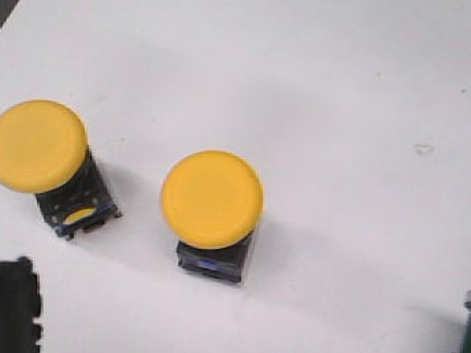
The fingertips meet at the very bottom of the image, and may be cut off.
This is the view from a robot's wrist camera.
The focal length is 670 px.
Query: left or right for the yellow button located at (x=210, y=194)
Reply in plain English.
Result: Relative to the gripper, the yellow button located at (x=210, y=194) is on the left.
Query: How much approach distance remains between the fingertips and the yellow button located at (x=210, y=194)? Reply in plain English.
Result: Looking down the gripper's axis, the fingertips are behind the yellow button located at (x=210, y=194) by 5.0 inches.
